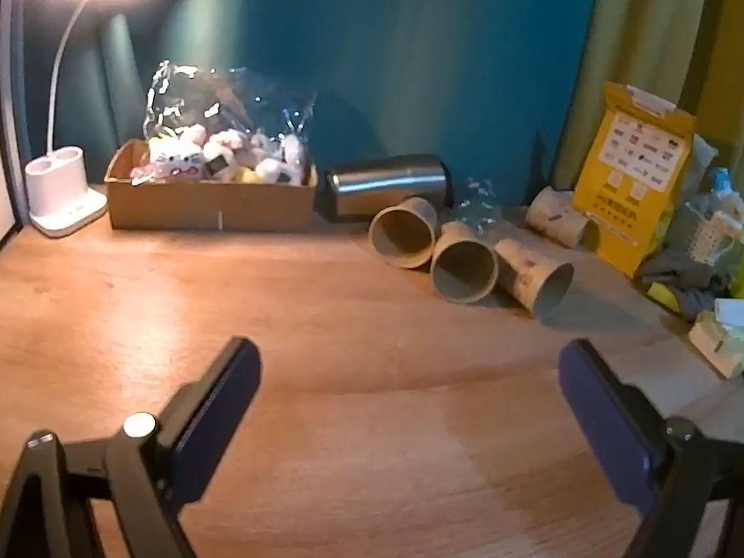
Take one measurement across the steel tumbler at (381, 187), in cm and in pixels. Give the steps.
Physical span ≈ 16.4 cm
Opposite edges: (328, 195), (449, 177)
Span in the image = √((449 − 328)² + (195 − 177)²) = 122 px
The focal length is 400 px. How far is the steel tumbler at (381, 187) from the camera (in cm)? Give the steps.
Depth = focal length × physical span / span in the image = 400 × 16.4 / 122 = 53.8 cm
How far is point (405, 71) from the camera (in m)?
0.526
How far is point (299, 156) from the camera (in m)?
0.484
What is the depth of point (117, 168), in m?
0.393
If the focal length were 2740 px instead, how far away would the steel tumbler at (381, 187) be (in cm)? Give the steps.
Depth = focal length × physical span / span in the image = 2740 × 16.4 / 122 = 368.3 cm
